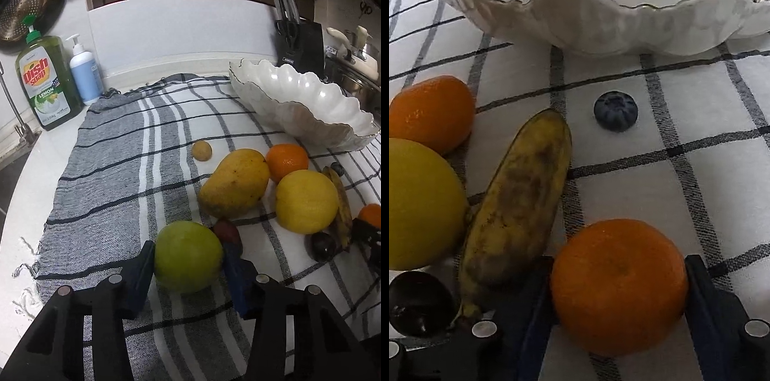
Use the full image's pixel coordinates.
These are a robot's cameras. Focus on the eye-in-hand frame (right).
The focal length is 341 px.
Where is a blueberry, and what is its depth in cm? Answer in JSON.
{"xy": [615, 111], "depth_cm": 16.0}
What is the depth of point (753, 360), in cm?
6.4
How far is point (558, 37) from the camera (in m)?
0.153
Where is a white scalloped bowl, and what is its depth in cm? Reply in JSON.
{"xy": [752, 9], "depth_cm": 13.6}
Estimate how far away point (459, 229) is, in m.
0.118
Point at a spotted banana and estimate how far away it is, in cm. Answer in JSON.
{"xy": [518, 198], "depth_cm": 12.2}
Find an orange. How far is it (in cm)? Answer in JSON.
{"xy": [618, 286], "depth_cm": 9.0}
